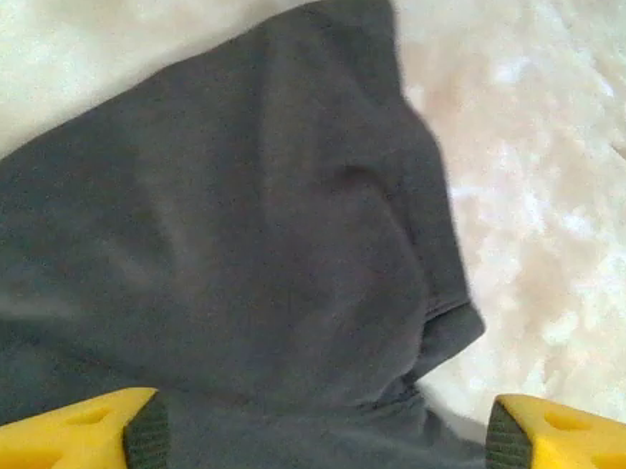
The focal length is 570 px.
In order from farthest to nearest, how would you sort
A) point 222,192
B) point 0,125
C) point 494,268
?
point 494,268
point 222,192
point 0,125

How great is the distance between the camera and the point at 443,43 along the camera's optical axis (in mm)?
262

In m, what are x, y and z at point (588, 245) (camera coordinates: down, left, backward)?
(0.006, -0.150, -0.303)

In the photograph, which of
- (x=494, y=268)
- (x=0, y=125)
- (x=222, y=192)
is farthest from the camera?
(x=494, y=268)

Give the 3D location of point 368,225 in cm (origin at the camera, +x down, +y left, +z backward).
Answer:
(-0.4, -2.4, -23.8)

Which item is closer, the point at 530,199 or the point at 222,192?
the point at 222,192

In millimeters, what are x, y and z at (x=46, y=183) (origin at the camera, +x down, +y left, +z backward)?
(-18, 92, -195)

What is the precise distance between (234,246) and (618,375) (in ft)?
0.775

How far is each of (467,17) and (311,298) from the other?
0.511 ft

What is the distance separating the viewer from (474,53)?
269 mm

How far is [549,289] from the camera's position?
293 millimetres

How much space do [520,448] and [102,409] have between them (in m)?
0.061

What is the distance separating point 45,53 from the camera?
0.642ft

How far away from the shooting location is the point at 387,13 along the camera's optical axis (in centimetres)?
23.7

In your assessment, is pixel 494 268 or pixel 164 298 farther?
pixel 494 268

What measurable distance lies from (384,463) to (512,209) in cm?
13.6

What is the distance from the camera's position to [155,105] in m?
0.208

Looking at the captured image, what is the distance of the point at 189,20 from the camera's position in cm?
21.5

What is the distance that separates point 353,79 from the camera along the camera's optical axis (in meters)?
0.239

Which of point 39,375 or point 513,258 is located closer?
point 39,375

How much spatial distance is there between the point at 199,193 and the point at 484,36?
0.530 ft

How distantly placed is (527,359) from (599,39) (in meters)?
0.180

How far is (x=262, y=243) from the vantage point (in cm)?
22.3
